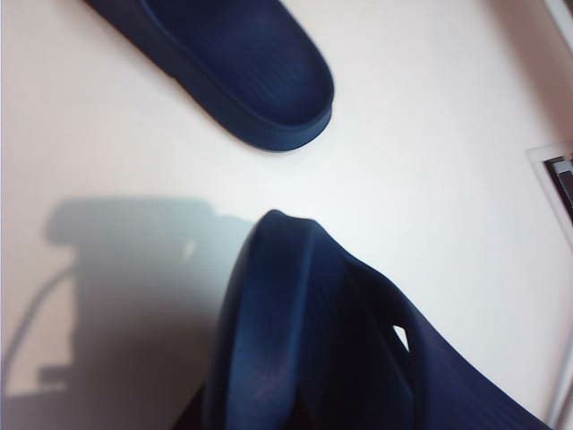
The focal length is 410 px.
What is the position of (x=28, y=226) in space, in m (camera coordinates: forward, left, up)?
(0.208, 0.134, -0.006)

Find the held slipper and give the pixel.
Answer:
(295, 350)

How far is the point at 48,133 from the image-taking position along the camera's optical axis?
0.226 metres

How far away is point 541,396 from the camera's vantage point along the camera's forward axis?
28.9 cm

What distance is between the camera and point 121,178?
0.233 meters

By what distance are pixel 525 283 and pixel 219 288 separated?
0.238m

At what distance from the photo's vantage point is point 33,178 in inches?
8.50

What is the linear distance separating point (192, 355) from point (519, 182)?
0.302m

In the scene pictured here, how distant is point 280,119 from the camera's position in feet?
0.838

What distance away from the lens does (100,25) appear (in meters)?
0.260

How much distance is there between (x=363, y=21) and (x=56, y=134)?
0.256 meters

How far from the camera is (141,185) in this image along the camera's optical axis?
0.772 feet

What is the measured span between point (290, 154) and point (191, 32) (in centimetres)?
9.7

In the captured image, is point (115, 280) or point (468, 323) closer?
point (115, 280)

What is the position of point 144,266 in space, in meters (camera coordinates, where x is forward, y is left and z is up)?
(0.222, 0.080, -0.029)

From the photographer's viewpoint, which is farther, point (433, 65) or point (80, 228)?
point (433, 65)

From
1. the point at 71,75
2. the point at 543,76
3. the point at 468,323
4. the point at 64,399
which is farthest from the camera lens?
the point at 543,76

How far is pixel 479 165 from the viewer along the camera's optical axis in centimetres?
34.2
